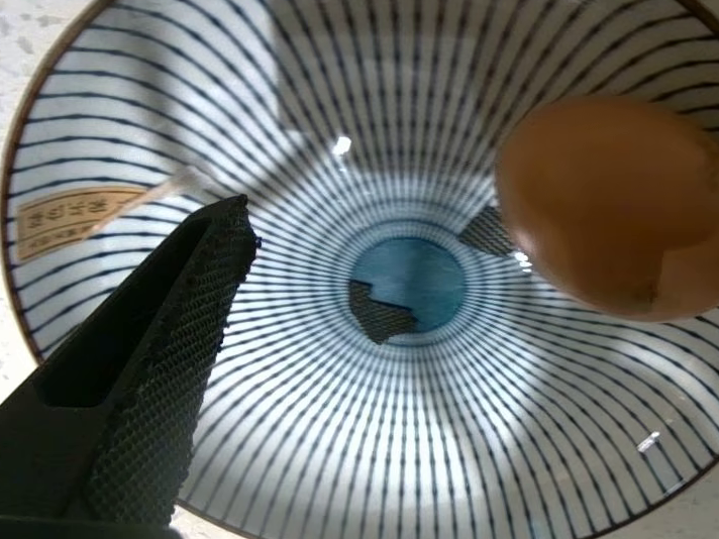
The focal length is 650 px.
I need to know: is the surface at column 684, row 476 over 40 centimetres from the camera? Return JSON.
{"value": false}
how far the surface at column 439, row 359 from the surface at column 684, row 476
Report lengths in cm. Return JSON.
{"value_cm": 7.5}
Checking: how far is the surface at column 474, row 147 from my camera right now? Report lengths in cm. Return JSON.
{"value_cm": 15.5}
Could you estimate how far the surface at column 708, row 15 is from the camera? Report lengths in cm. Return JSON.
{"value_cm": 11.9}
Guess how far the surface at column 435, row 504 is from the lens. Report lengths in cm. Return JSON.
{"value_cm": 20.6}
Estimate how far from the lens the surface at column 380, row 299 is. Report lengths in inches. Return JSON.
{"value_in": 7.1}
